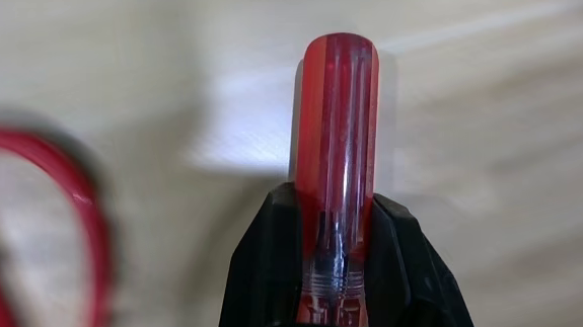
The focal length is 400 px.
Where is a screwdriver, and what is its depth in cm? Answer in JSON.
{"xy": [336, 139], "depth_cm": 11.2}
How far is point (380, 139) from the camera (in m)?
0.132
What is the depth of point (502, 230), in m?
0.133
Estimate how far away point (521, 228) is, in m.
0.133
